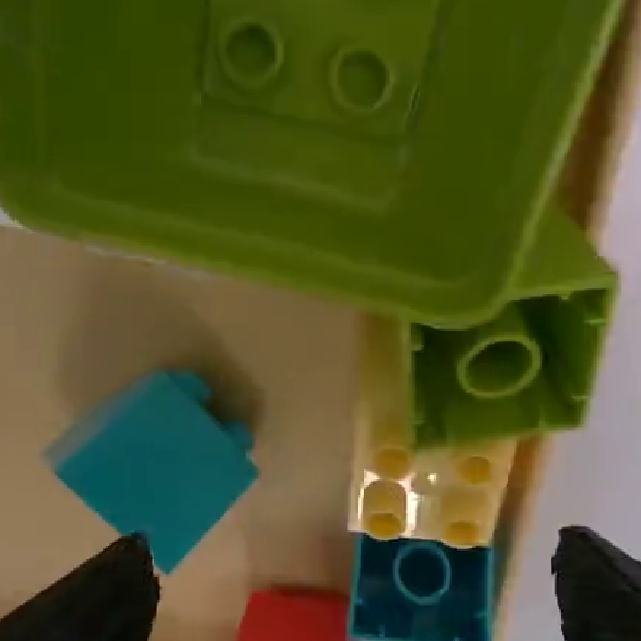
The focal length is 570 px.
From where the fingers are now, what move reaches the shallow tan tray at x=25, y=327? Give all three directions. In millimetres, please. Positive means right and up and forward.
-77, +21, +51
